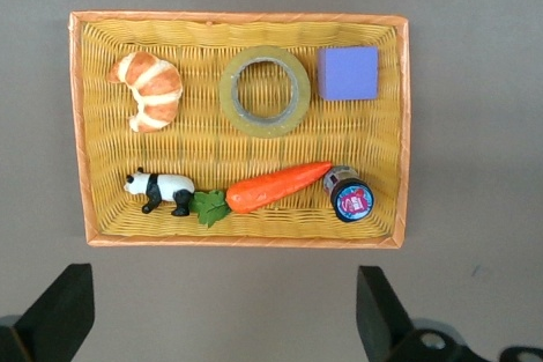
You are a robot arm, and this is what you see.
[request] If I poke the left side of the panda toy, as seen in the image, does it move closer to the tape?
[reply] yes
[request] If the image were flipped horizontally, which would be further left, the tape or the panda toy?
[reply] the tape
